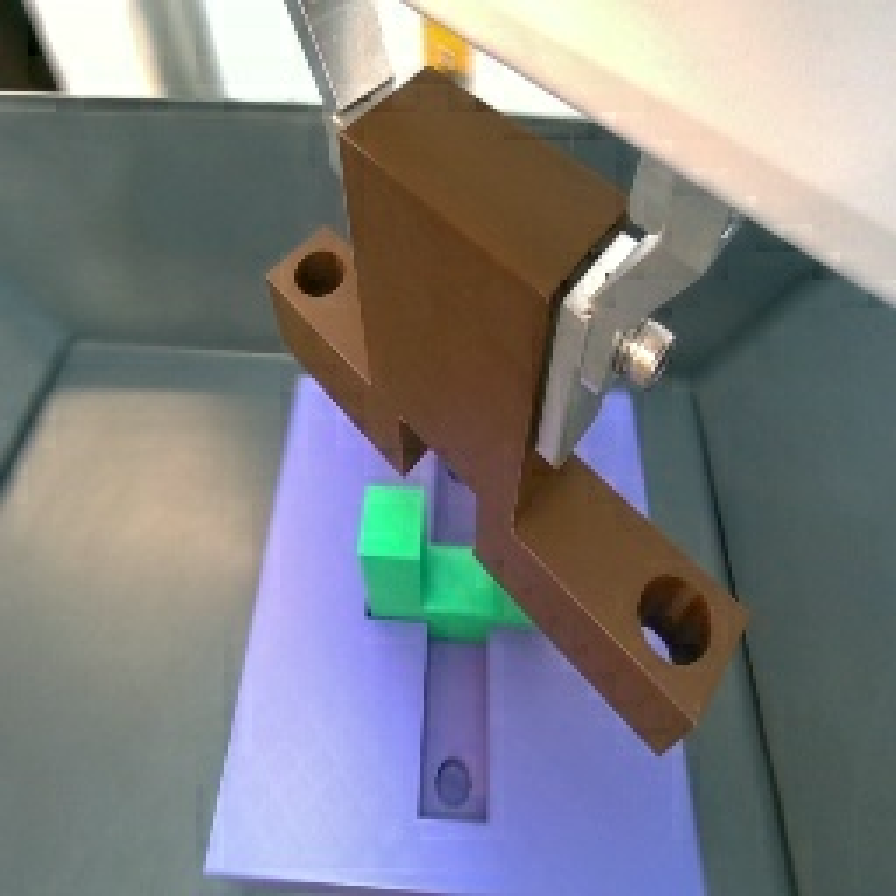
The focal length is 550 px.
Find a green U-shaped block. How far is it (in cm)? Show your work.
Location: (446, 589)
Edges: (364, 510), (467, 638)
Apparent size = √((467 - 364)² + (638 - 510)²) = 164 px
Physical size ≈ 8.9 cm
Distance = focal length · physical size / apparent size = 550 · 8.9 / 164 = 29.8 cm
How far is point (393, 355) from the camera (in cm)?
15.8
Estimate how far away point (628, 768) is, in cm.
26.9
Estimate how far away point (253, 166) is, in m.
0.37
